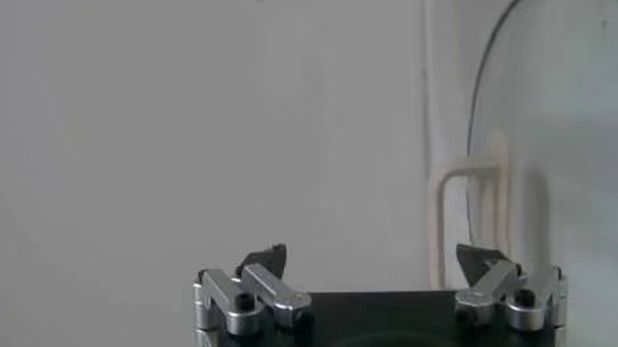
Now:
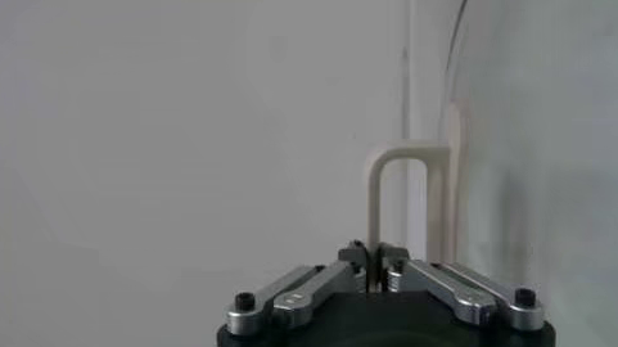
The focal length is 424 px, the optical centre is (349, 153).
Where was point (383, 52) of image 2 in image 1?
[402, 75]
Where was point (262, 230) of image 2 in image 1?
[301, 248]
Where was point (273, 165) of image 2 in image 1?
[307, 187]
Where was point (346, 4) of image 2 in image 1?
[365, 35]
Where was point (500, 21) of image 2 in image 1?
[515, 58]
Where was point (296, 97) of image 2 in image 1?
[325, 123]
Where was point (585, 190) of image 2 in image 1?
[599, 202]
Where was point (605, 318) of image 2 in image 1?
out of view
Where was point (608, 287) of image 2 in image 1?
out of view
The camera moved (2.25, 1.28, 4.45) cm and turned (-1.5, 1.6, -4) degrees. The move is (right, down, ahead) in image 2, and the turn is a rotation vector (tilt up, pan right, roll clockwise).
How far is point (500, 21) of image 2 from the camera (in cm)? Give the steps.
Same point in image 1: (515, 58)
Lens distortion: small
Corrected for the turn = (515, 58) rotated by (1.5, -1.6, 4) degrees = (509, 59)
Shift in y = 59 - 21 = 38 px
Pixels from centre = 59 - 153 = -94 px
Depth = (focal length * move down - pixels from centre * move ahead) / shift = (424 * 1.28 - (-94) * 4.45) / 38 = (542.72 - (-418.3)) / 38 = 961.02 / 38 = 25.3 cm
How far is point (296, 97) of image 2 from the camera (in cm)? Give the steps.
Same point in image 1: (325, 123)
Lens distortion: small
Corrected for the turn = (325, 123) rotated by (1.5, -1.6, 4) degrees = (316, 110)
Shift in x = 316 - 296 = 20 px
Pixels from centre = 316 - 349 = -33 px
Depth = (focal length * move right - pixels from centre * move ahead) / shift = (424 * 2.25 - (-33) * 4.45) / 20 = (954 - (-146.85)) / 20 = 1100.85 / 20 = 55.0 cm
